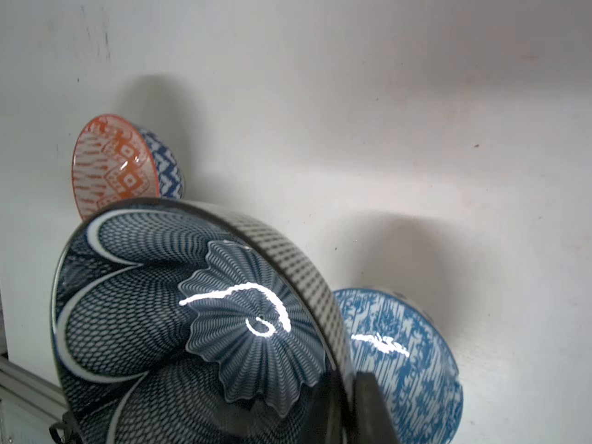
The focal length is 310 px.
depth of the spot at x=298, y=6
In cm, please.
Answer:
24.9 centimeters
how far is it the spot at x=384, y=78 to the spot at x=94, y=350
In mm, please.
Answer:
223 millimeters
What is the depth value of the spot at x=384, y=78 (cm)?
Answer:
22.3 centimeters
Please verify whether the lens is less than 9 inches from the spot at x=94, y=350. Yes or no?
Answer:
yes
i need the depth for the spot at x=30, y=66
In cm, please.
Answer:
44.4 centimeters
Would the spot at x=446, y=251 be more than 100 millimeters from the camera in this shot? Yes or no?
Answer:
yes
